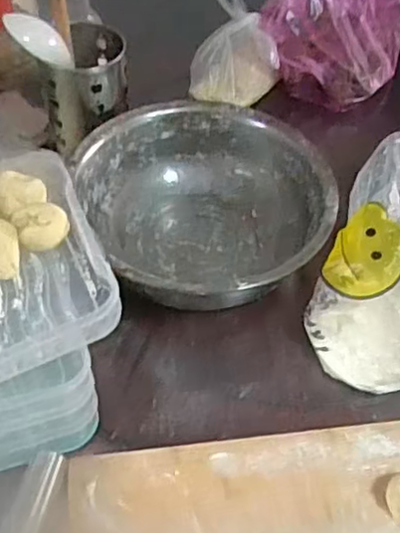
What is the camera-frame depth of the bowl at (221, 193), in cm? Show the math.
Edge pixels: (77, 195), (339, 195)
Physical span parallel to the image plane ~ 29.7 cm
Apparent span = 339 - 77 = 262 px
Focal length ~ 650 px
Distance from the camera = focal length * physical span / apparent span = 650 * 29.7 / 262 = 73.7 cm
